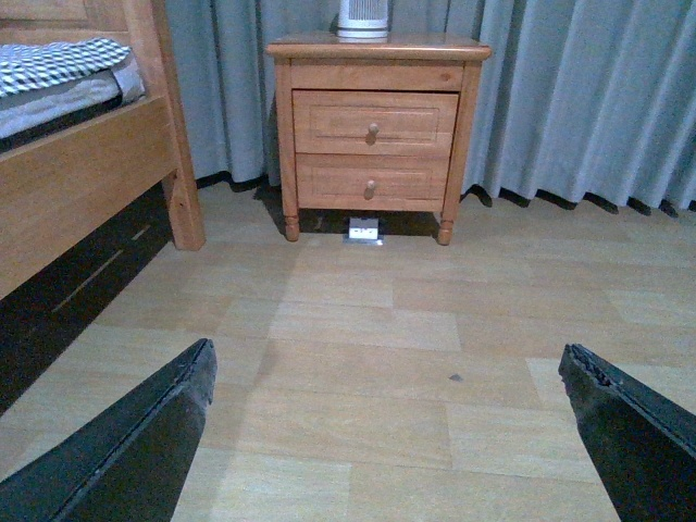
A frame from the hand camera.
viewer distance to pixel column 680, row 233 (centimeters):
129.3
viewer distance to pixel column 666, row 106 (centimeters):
120.3
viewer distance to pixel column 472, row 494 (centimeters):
60.1
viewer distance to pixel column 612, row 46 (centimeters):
113.9
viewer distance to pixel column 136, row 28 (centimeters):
83.2
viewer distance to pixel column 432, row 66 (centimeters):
93.7
